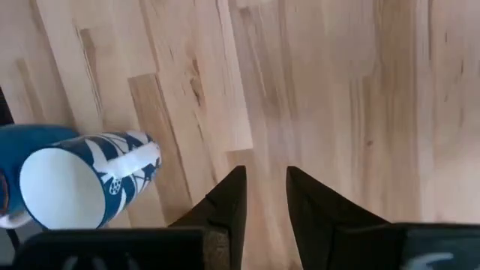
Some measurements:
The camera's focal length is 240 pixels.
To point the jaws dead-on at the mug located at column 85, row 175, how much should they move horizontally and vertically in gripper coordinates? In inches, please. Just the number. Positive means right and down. -5.3, 1.6
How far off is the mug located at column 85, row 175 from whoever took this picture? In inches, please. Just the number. 7.5
